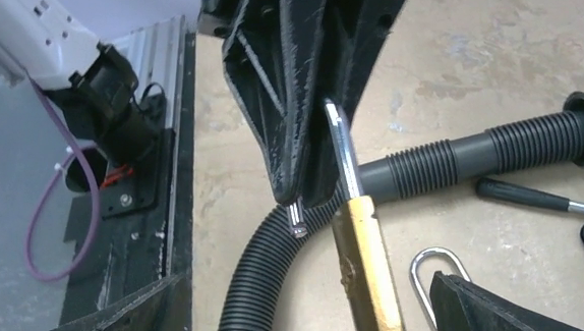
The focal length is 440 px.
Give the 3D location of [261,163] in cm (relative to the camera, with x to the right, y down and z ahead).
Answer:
(-3.5, -0.2, 53.0)

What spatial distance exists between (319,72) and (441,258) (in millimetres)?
279

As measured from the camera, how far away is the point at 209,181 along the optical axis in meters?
0.54

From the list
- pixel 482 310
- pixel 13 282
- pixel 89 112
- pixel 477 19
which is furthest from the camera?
pixel 477 19

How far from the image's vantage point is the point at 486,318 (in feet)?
0.32

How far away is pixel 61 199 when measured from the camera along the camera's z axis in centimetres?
57.7

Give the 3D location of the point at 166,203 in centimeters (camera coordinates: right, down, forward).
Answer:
(-14.8, 4.5, 53.0)

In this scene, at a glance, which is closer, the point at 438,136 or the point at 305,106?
the point at 305,106

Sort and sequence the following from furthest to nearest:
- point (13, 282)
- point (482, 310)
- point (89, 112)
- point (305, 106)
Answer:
point (13, 282)
point (89, 112)
point (305, 106)
point (482, 310)

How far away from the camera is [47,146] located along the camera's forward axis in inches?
25.70

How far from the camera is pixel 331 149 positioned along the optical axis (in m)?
0.18

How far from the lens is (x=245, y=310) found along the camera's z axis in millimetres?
377

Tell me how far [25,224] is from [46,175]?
3.01 inches

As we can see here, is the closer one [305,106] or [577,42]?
[305,106]

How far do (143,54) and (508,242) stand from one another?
618mm

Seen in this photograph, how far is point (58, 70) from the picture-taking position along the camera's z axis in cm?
44.5

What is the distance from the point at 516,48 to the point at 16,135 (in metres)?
0.72

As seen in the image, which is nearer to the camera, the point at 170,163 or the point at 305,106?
the point at 305,106

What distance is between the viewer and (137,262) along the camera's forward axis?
487 millimetres

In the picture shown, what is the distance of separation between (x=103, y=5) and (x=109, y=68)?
1.074 ft

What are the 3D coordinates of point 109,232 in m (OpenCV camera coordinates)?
(-0.212, 0.078, 0.521)

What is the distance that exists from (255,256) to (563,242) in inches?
10.80

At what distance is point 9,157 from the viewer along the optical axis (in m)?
0.66
